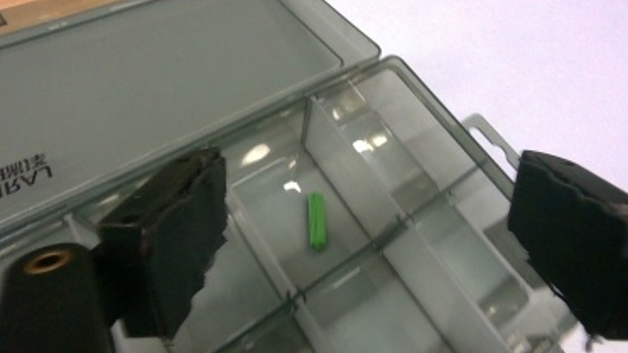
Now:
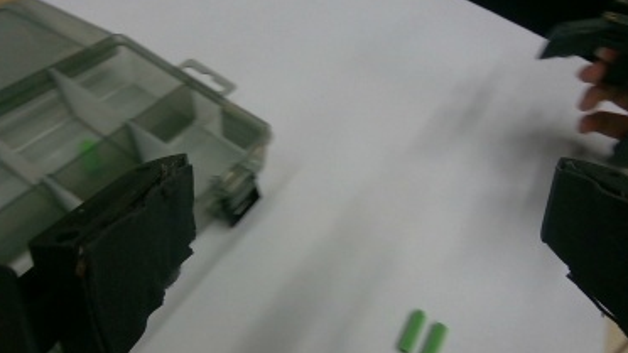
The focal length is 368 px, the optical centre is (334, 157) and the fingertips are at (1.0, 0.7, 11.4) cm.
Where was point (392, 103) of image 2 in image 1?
out of view
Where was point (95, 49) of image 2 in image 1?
[357, 68]
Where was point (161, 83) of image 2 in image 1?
[437, 145]
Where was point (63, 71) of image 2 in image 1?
[320, 98]
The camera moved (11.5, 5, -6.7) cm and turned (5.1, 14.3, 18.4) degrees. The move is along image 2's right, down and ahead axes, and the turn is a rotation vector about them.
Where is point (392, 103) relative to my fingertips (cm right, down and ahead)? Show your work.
In image 1: out of view, so can't triangulate
Estimated depth ≈ 31.3 cm
Right of the camera = (x - centre x) * depth / focal length = (392 - 334) * 31.3 / 368 = 4.9 cm
Down from the camera = (y - centre y) * depth / focal length = (103 - 157) * 31.3 / 368 = -4.6 cm
From the fingertips = (right, down, depth) - fingertips = (4.9, -4.6, 31.3) - (1.0, 0.7, 11.4) = (3.9, -5.3, 19.9) cm
Between the fingers? no
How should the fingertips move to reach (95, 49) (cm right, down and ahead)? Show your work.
In image 1: (357, 68)
Lens distortion: small
With the camera's turn undone = (357, 68) rotated by (-5.1, -14.3, -18.4) degrees = (242, 112)
Disparity in x = 242 - 95 = 147 px
Pixels from centre = 242 - 334 = -92 px
Depth = (focal length * move right - pixels from centre * move ahead) / disparity = (368 * 11.5 - (-92) * (-6.7)) / 147 = (4232 - 616.4) / 147 = 3615.6 / 147 = 24.6 cm
Right of the camera ≈ -16.2 cm
Down from the camera ≈ -7.3 cm
From the fingertips = (right, down, depth) - fingertips = (-16.2, -7.3, 24.6) - (1.0, 0.7, 11.4) = (-17.2, -8.0, 13.2) cm
Between the fingers? no
